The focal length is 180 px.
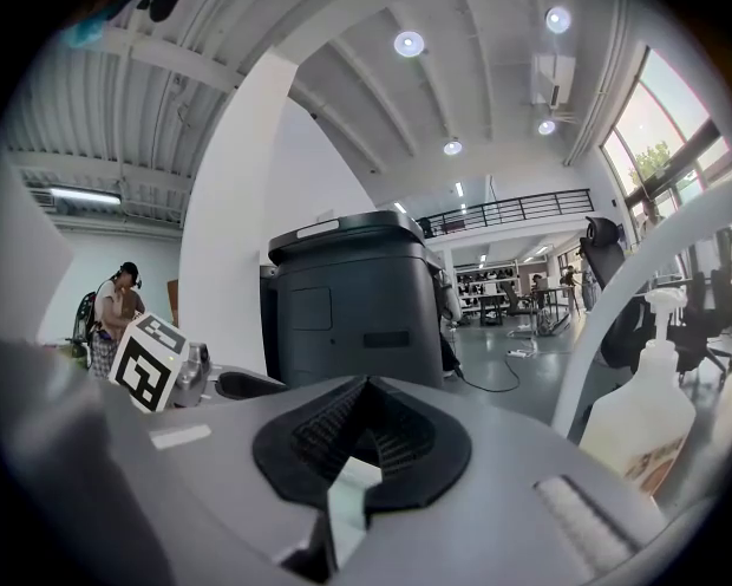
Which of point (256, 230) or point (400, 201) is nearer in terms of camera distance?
point (256, 230)

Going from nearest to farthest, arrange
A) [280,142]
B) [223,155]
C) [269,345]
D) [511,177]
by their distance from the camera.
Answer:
[223,155] → [269,345] → [280,142] → [511,177]

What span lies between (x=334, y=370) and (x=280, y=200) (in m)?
1.801

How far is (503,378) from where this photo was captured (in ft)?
4.529

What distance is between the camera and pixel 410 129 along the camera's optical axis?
13.638ft

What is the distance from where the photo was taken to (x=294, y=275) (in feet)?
1.777

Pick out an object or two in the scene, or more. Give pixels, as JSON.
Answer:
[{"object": "spray bottle", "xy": [644, 416]}]

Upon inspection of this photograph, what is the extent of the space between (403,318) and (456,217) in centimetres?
596.9

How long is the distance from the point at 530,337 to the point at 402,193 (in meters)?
5.345

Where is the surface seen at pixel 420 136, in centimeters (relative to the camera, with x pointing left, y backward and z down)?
(-168.8, -427.9, -485.0)

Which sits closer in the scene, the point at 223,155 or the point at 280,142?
the point at 223,155

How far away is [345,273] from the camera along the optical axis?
48.2 cm

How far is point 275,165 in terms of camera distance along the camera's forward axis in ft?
5.068

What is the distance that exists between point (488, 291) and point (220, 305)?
5512 millimetres

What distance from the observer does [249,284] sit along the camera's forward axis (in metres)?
0.508

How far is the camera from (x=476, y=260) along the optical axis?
557.0 cm

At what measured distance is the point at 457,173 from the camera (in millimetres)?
4437

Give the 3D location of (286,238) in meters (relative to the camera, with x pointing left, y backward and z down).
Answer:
(0.231, -0.477, -0.158)
